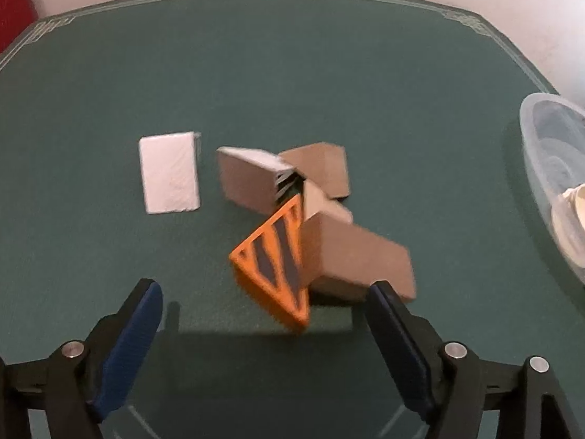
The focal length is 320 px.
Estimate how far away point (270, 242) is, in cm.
12.8
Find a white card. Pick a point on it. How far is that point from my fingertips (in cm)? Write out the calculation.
Where the fingertips would meet: pixel (260, 281), depth ≈ 13.1 cm
White card: pixel (166, 157), depth ≈ 16.6 cm
Ahead = object depth − fingertip depth = 16.6 − 13.1 = 3.5 cm
Right of the fingertips ≈ -5.0 cm
Down from the fingertips ≈ -5.6 cm
Distance = √(ahead² + right² + down²) = √(3.5² + (-5.0)² + (-5.6)²) = 8.3 cm
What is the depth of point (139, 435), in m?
0.103
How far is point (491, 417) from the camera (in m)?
0.098
